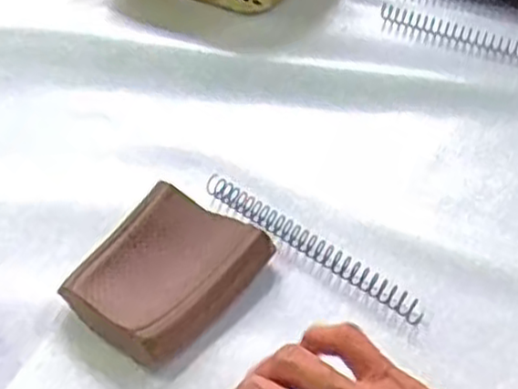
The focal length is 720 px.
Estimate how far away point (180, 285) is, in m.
0.387
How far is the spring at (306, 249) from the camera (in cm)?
41.3
